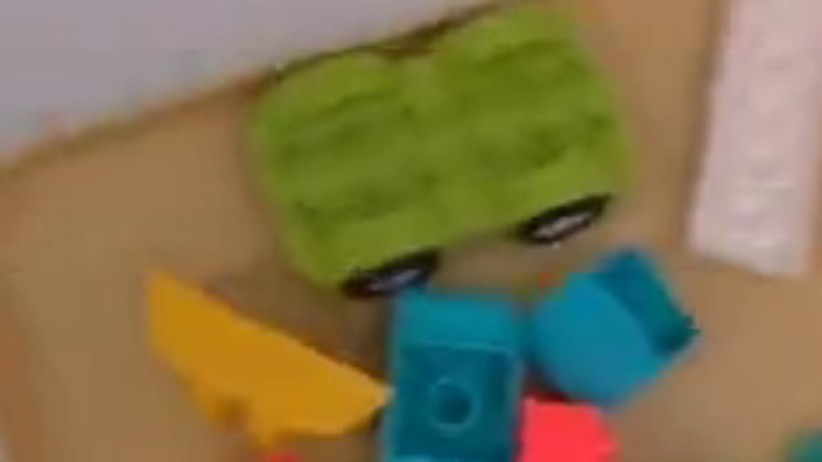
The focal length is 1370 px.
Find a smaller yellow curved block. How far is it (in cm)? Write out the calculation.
Position in the image: (267, 386)
Edge pixels: (149, 326), (352, 429)
Size in pixels = √((352 − 149)² + (429 − 326)²) = 228 px
Actual size ≈ 5.5 cm
Depth = focal length × actual size / size in pixels = 1370 × 5.5 / 228 = 33.0 cm
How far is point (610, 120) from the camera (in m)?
0.37
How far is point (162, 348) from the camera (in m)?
0.33
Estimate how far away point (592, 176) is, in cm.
35.6
